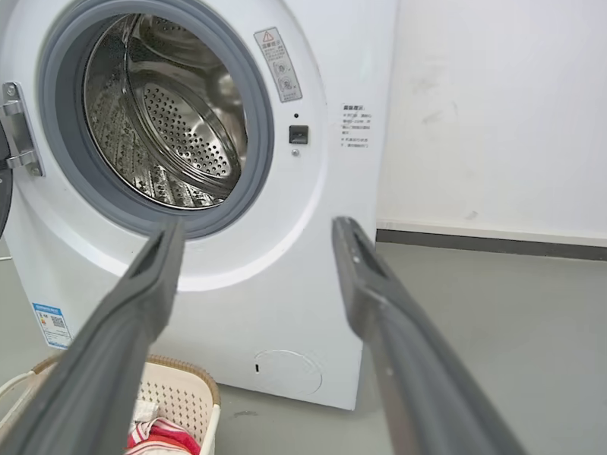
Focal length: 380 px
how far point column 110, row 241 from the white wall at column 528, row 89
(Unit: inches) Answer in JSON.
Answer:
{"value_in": 37.9}
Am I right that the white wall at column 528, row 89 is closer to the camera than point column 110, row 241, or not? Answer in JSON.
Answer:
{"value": false}
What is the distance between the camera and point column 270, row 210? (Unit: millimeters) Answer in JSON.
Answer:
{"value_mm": 502}
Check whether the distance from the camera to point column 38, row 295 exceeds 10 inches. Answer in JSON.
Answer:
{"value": true}
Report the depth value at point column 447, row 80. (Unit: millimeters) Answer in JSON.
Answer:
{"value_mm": 935}
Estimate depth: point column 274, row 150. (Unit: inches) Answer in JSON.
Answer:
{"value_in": 18.3}
